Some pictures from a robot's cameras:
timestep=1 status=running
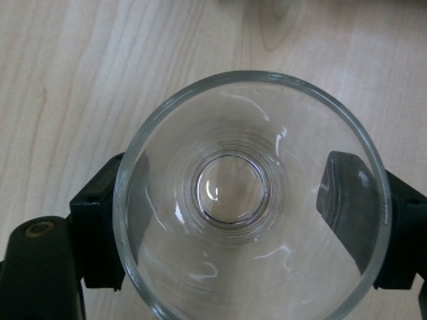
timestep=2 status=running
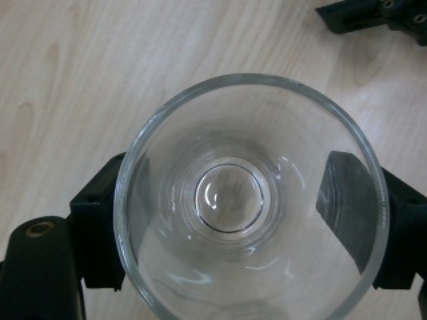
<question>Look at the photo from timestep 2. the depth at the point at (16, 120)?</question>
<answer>216 millimeters</answer>
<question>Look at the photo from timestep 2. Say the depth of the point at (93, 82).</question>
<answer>216 millimeters</answer>
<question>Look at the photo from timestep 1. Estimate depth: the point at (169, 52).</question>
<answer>178 millimeters</answer>
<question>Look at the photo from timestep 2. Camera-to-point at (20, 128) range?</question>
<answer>215 millimeters</answer>
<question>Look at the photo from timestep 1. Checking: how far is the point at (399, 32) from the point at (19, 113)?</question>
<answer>240 millimeters</answer>
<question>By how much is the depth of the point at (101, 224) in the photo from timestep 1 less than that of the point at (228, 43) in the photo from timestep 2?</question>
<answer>144 millimeters</answer>
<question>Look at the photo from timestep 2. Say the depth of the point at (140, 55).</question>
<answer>217 millimeters</answer>
